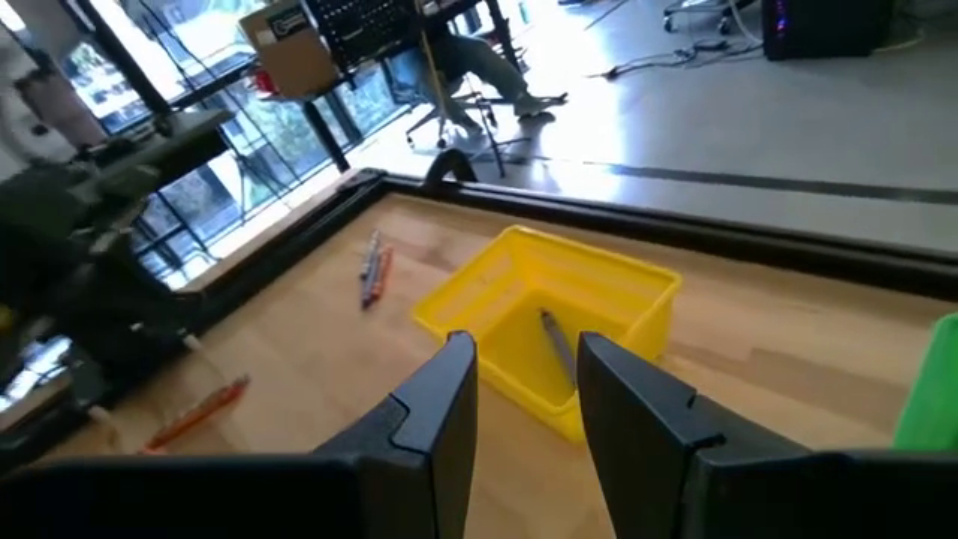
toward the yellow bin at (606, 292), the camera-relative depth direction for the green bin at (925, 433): farther
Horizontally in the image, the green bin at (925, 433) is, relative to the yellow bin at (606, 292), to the right.
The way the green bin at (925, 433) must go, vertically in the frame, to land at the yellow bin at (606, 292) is up.
